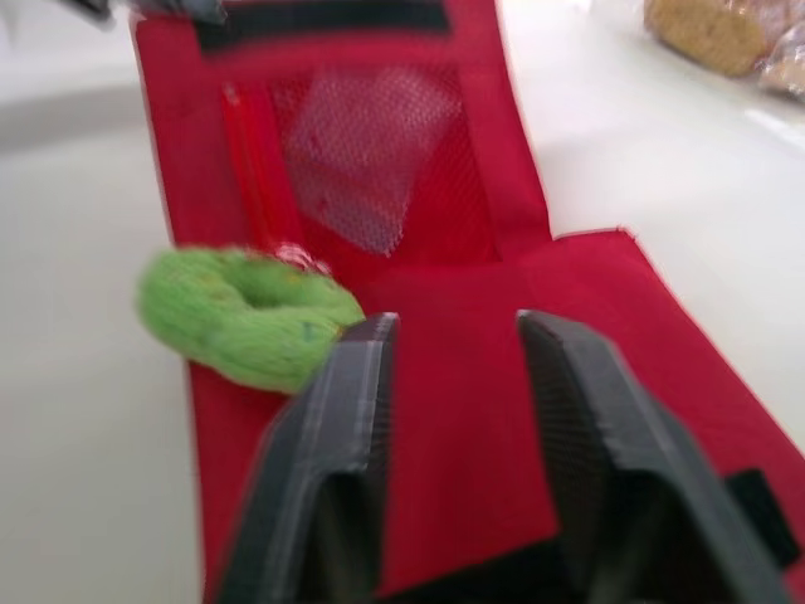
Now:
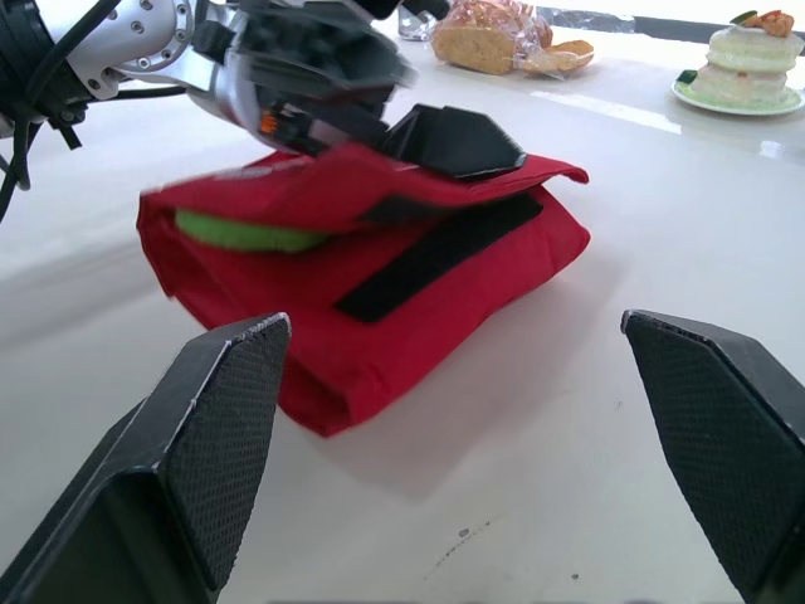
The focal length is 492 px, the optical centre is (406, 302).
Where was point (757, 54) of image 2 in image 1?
out of view
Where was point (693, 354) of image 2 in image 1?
on the gripper
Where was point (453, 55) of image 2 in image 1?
[669, 31]
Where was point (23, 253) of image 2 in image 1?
[61, 229]
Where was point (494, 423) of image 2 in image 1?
out of view
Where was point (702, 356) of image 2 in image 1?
on the gripper
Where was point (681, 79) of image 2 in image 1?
out of view
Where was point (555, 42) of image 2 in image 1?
out of view
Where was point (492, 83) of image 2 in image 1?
[715, 90]
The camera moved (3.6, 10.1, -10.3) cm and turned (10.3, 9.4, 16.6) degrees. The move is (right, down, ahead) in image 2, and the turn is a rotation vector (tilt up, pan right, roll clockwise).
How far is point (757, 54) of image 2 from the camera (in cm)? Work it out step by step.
In image 1: out of view, so can't triangulate
Depth ≈ 43.1 cm
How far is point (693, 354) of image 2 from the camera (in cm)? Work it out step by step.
In image 1: it moves with the camera, so can't triangulate
Depth ≈ 7.9 cm
